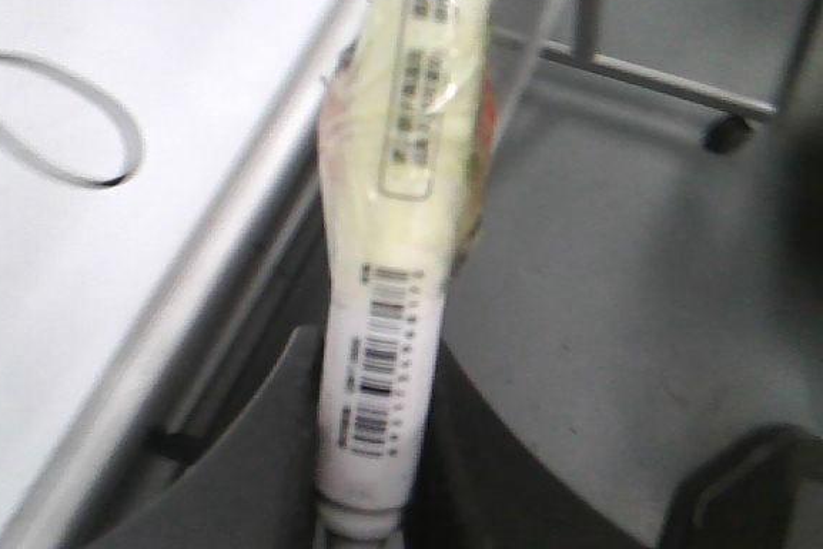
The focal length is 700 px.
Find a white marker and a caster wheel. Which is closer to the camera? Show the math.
White marker: at (402, 223), depth ≈ 8.1 cm
Caster wheel: at (723, 127), depth ≈ 114.5 cm
Depths: 8.1 < 114.5
Closer to the camera: white marker
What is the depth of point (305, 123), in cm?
30.5
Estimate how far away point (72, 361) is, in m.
0.253
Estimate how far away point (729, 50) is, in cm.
121.4
